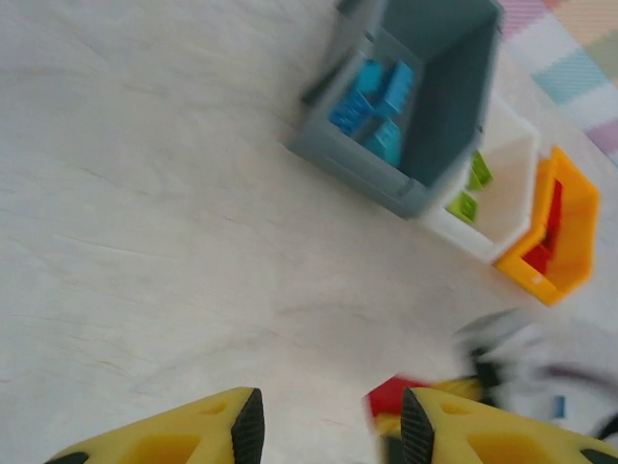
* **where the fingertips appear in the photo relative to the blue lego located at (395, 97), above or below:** below
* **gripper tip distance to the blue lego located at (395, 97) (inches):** 17
